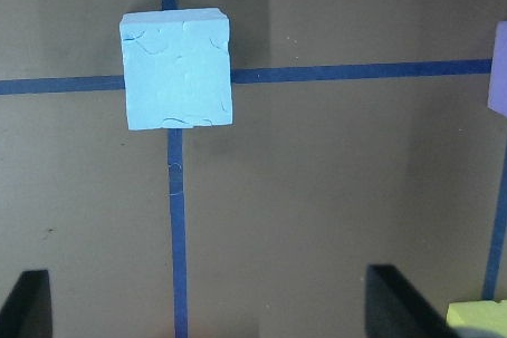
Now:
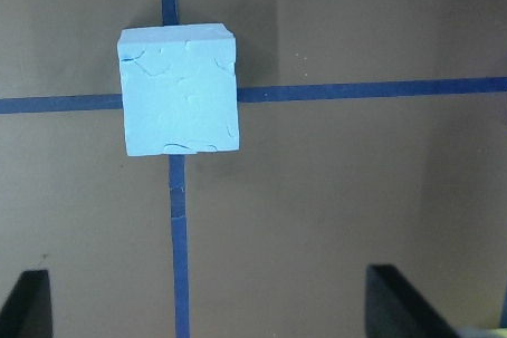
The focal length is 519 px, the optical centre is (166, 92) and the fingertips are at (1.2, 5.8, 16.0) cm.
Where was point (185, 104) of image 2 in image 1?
[182, 81]
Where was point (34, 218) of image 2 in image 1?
[40, 193]
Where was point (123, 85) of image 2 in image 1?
[125, 63]
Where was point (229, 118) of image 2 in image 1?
[223, 94]
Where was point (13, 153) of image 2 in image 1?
[21, 131]
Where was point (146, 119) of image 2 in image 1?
[146, 95]
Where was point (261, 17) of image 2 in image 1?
[254, 2]
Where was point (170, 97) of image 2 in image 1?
[168, 74]
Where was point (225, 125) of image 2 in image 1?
[219, 101]
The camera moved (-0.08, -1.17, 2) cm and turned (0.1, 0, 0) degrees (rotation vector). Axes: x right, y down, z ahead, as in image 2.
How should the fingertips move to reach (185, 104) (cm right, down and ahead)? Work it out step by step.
In image 1: (182, 81)
Lens distortion: small
With the camera's turn undone = (182, 81) rotated by (-0.1, 0, 0) degrees = (182, 82)
Parallax in y = 82 - 104 = -22 px
Pixels from centre = 82 - 92 = -10 px
Depth = (focal length * move down - pixels from centre * move ahead) / parallax = (519 * (-1.17) - (-10) * 2) / (-22) = (-607.23 - (-20)) / (-22) = -587.23 / (-22) = 26.7 cm
Right of the camera = (x - centre x) * depth / focal length = (185 - 166) * 26.7 / 519 = 1.0 cm
Down from the camera = (y - centre y) * depth / focal length = (104 - 92) * 26.7 / 519 = 0.6 cm
Offset = (right, down, depth) - fingertips = (1.0, 0.6, 26.7) - (1.2, 5.8, 16.0) = (-0.2, -5.2, 10.7) cm
Between the fingers? no
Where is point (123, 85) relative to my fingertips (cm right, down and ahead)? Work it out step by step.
In image 1: (125, 63)
Lens distortion: small
With the camera's turn undone = (125, 63) rotated by (-0.1, 0, 0) degrees = (125, 64)
Parallax in y = 64 - 85 = -21 px
Pixels from centre = 64 - 92 = -28 px
Depth = (focal length * move down - pixels from centre * move ahead) / parallax = (519 * (-1.17) - (-28) * 2) / (-21) = (-607.23 - (-56)) / (-21) = -551.23 / (-21) = 26.2 cm
Right of the camera = (x - centre x) * depth / focal length = (123 - 166) * 26.2 / 519 = -2.2 cm
Down from the camera = (y - centre y) * depth / focal length = (85 - 92) * 26.2 / 519 = -0.4 cm
Offset = (right, down, depth) - fingertips = (-2.2, -0.4, 26.2) - (1.2, 5.8, 16.0) = (-3.4, -6.2, 10.2) cm
Between the fingers? no
